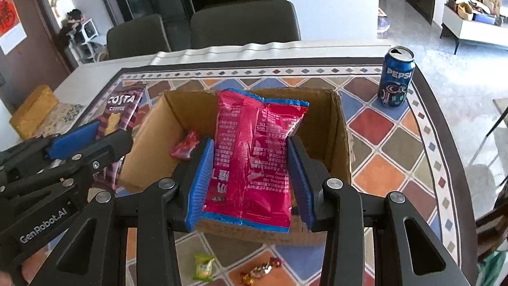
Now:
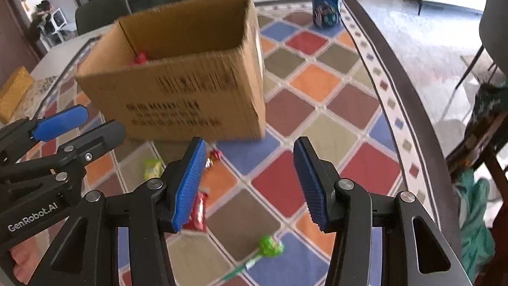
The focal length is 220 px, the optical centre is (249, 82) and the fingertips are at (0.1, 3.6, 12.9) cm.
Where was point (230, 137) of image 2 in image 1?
[292, 243]
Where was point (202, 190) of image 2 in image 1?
out of view
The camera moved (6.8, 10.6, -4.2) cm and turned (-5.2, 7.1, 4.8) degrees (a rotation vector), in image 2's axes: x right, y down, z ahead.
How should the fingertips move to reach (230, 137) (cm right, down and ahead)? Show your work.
Match in image 1: (292, 243)
Lens distortion: too large to triangulate
Depth by eye ≈ 28.2 cm
Right of the camera ≈ -2.5 cm
Down from the camera ≈ 7.2 cm
From the fingertips = (right, down, depth) - fingertips = (-2.5, 7.2, 28.2) - (0.1, 3.6, 12.9) = (-2.6, 3.6, 15.3) cm
Is that point where the fingertips would close? no
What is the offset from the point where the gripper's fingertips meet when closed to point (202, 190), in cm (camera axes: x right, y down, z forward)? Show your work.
Match in image 1: out of view, so can't triangulate
Depth by eye ≈ 24.8 cm
Right of the camera ≈ -5.9 cm
Down from the camera ≈ 13.4 cm
From the fingertips = (right, down, depth) - fingertips = (-5.9, 13.4, 24.8) - (0.1, 3.6, 12.9) = (-6.0, 9.8, 11.9) cm
Is that point where the fingertips would close? no
